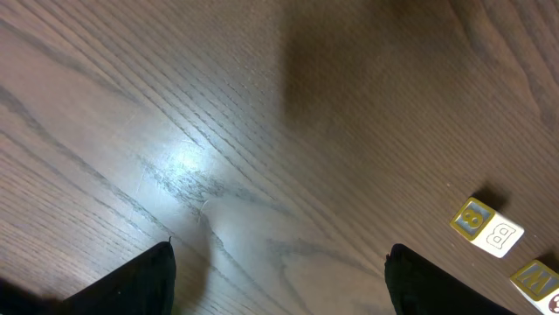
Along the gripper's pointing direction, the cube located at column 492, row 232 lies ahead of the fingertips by 9.4 centimeters.
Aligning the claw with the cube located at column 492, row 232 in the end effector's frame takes 15.8 centimeters to the right and 7.0 centimeters down.
